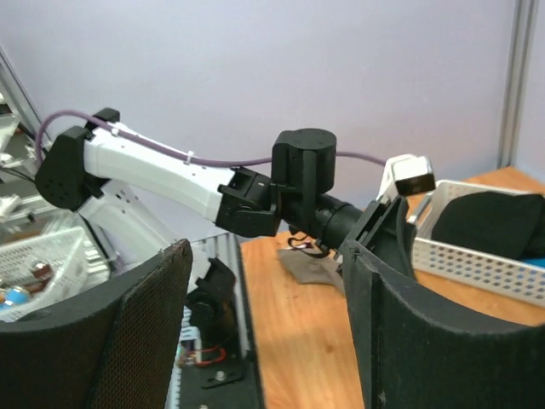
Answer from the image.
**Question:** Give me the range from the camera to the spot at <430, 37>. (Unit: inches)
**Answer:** 29.5 inches

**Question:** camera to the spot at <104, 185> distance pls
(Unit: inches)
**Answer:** 19.4 inches

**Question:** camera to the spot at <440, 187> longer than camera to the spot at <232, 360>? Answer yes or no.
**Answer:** Yes

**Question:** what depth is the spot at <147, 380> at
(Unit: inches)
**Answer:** 4.0 inches

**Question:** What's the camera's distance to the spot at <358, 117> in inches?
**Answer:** 31.7 inches

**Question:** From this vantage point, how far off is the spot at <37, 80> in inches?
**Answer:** 26.5 inches

